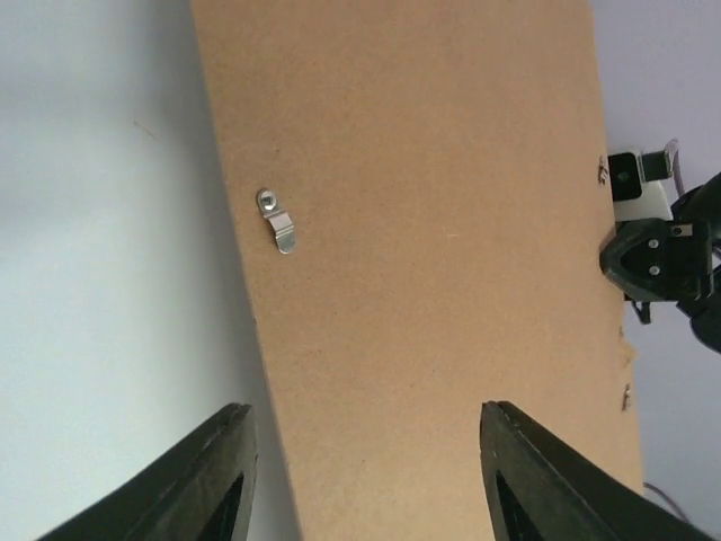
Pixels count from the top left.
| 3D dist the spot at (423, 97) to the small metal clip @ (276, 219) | 3.8 inches |
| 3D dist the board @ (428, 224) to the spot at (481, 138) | 2.6 inches |
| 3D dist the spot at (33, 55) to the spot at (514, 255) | 8.6 inches |
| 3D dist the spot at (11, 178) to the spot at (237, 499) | 4.7 inches |
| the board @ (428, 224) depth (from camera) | 7.4 inches |
